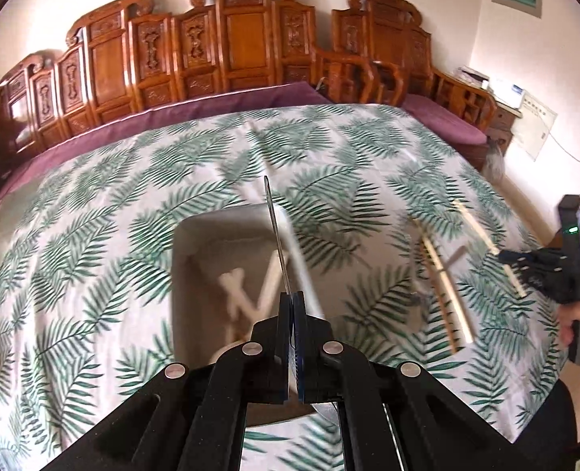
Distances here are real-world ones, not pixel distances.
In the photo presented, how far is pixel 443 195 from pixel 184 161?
480 mm

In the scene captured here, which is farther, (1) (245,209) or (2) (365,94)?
(2) (365,94)

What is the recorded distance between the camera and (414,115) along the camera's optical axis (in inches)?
33.79

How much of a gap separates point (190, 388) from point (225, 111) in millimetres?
967

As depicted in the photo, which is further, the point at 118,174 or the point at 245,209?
the point at 118,174

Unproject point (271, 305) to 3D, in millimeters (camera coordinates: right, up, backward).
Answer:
(-18, -67, -231)

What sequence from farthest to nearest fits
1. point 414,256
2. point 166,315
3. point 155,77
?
point 155,77
point 414,256
point 166,315

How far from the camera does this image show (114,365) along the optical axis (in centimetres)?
18.6

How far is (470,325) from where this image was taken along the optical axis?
0.23 meters

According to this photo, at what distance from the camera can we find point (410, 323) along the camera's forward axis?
234 millimetres

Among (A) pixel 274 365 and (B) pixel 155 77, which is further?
(B) pixel 155 77

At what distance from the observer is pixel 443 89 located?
1.10 metres

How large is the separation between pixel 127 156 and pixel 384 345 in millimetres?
588

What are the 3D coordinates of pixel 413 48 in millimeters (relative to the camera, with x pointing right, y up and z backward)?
(756, 1156, -1050)

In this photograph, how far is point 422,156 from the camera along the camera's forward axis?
1.534 ft

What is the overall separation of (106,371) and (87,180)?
416 millimetres

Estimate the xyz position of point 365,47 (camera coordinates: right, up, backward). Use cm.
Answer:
(41.3, 104.1, -102.7)

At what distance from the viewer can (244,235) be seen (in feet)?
0.95

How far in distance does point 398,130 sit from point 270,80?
0.81 meters

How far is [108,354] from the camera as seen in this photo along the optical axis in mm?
193

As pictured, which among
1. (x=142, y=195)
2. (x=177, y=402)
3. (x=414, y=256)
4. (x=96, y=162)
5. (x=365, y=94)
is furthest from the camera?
(x=365, y=94)

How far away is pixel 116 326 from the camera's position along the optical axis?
216 mm

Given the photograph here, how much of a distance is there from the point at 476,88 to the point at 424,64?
41.6cm
